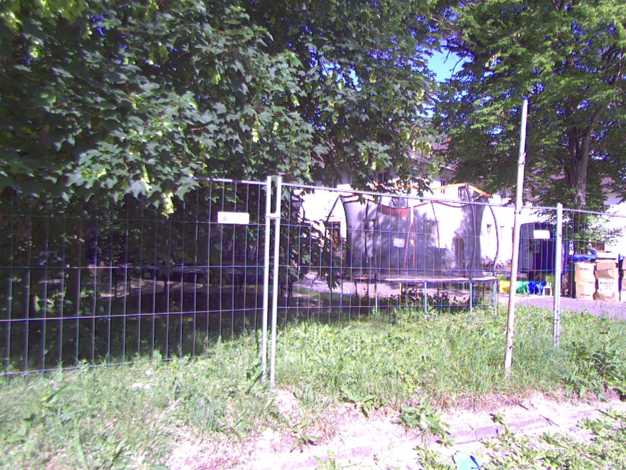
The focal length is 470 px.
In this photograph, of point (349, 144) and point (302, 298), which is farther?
point (302, 298)

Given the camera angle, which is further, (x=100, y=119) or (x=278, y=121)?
(x=278, y=121)

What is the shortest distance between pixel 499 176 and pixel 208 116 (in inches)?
567

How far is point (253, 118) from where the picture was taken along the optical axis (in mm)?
3955

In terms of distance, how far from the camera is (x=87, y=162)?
115 inches

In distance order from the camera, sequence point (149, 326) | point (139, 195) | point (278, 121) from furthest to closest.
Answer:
point (149, 326) > point (278, 121) > point (139, 195)

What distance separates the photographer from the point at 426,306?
29.4ft

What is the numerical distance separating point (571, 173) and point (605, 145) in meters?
2.52

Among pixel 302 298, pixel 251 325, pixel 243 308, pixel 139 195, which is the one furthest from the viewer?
pixel 302 298

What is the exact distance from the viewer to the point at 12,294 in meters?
4.81

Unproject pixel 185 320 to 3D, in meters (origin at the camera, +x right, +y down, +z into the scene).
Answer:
(-2.17, 1.40, 8.02)

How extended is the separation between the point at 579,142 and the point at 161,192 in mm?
16975

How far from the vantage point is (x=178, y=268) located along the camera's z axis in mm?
9512

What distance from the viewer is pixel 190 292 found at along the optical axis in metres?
12.1

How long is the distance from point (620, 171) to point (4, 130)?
66.5ft

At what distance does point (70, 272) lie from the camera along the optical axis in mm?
5434

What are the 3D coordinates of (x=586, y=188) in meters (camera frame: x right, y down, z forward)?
(9.97, -1.64, 16.95)

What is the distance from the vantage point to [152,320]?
7.66 meters

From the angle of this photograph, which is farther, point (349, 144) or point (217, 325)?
point (217, 325)

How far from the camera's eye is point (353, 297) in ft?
38.5

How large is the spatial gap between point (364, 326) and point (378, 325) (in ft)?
1.01

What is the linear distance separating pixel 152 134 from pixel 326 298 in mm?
9422

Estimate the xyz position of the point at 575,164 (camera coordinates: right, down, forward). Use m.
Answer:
(9.37, -2.41, 16.61)
